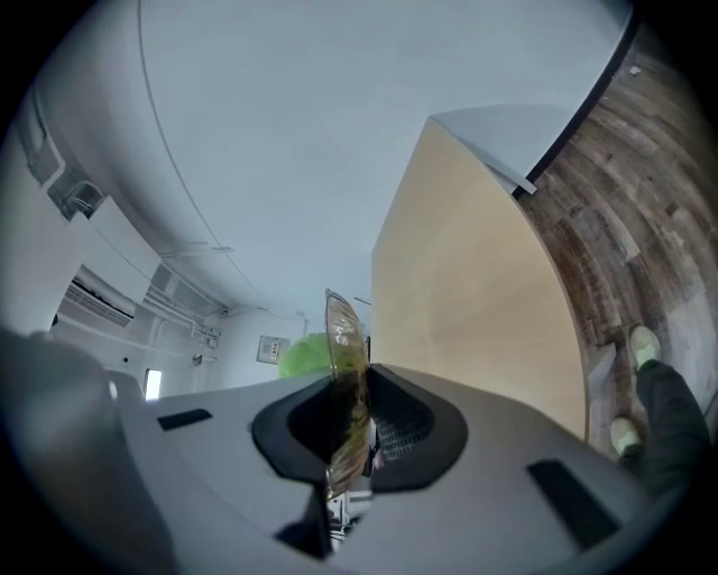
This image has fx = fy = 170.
(1) is the surface at (x=484, y=212) further away than 56 centimeters from cam
Solution: nope
(2) What's the z-distance of the surface at (x=433, y=353) from the camera? Use a full sentence.
Solution: In camera coordinates, the surface at (x=433, y=353) has a depth of 38.7 centimeters.
(3) Guess how far the surface at (x=283, y=162) is from the lens. Use a full sentence.
Solution: Along the camera's viewing axis, the surface at (x=283, y=162) is 69.9 centimeters out.
(4) nearer the camera? the surface at (x=389, y=331) or the surface at (x=297, y=235)
Use a full sentence.
Solution: In the comparison between the surface at (x=389, y=331) and the surface at (x=297, y=235), the closer to the camera is the surface at (x=389, y=331).
